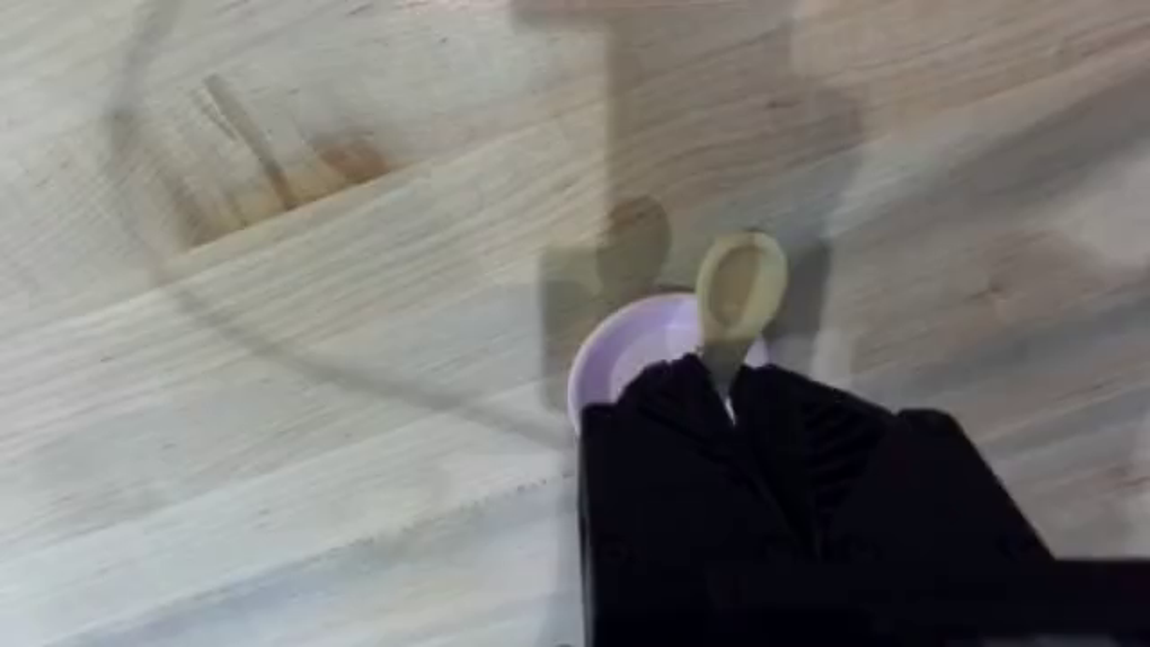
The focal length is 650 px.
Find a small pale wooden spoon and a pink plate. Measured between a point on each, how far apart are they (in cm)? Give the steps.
Small pale wooden spoon: at (741, 284), depth ~ 19.1 cm
Pink plate: at (649, 333), depth ~ 24.2 cm
Offset in the image plane ~ 2.5 cm
Depth offset = 24.2 - 19.1 = 5.1 cm
Straight-line distance = sqrt(offset in the image plane**2 + depth offset**2) = sqrt(2.5**2 + 5.1**2) = 5.7 cm
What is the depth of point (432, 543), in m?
0.28
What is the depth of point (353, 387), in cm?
24.9
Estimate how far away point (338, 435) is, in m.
0.26
